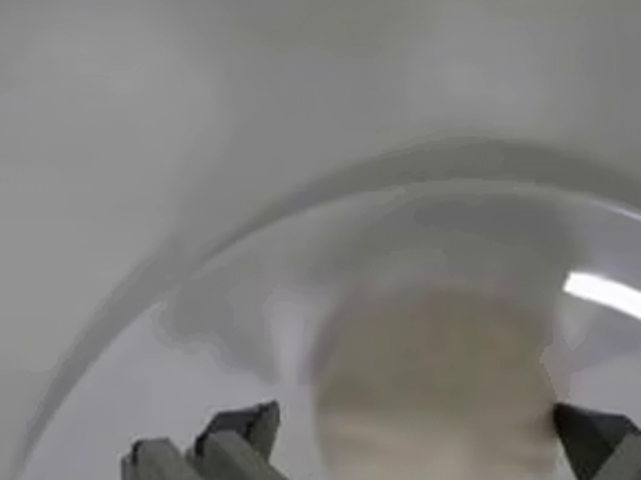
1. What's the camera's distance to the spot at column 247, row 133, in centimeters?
About 26.8 cm.
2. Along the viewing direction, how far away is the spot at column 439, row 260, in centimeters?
About 24.8 cm.
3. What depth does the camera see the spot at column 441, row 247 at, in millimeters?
About 248 mm.
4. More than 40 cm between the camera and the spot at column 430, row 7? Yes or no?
No.
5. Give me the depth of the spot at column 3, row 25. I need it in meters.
About 0.279 m.
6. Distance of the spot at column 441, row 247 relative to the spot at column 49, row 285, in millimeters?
About 136 mm.
